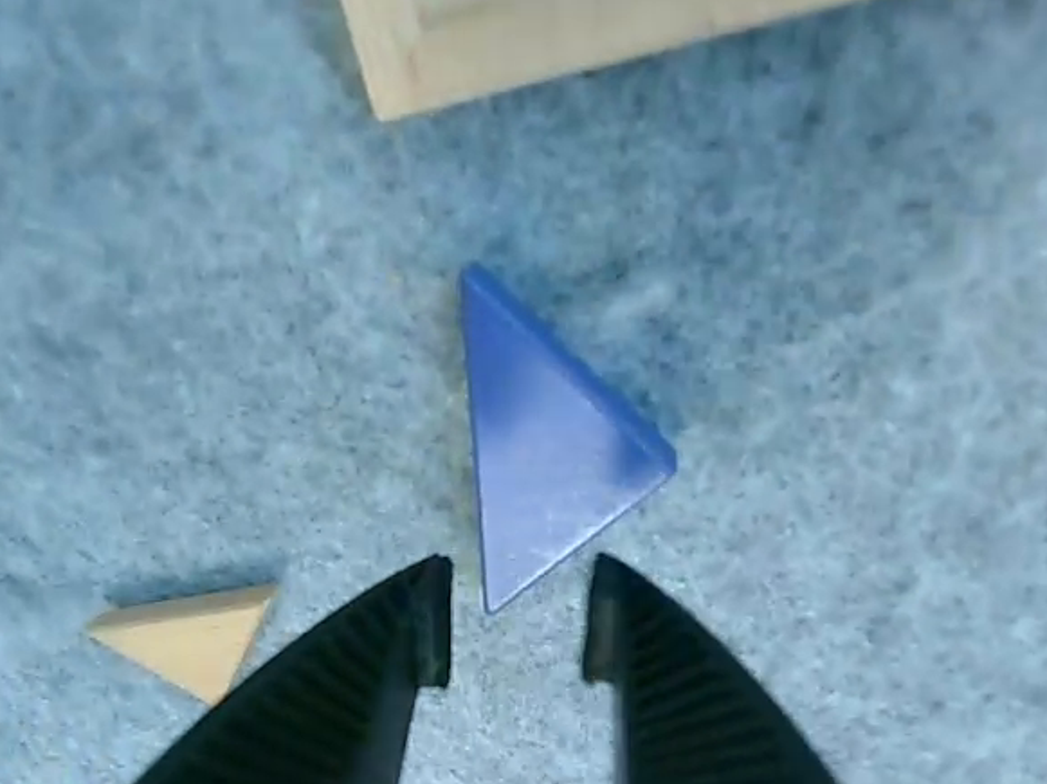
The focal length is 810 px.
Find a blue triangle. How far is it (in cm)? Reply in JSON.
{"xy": [568, 456], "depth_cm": 13.5}
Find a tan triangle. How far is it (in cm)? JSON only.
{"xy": [191, 638], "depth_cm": 17.2}
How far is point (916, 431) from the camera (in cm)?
13.4
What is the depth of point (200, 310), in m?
0.147
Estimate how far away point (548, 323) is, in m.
0.137
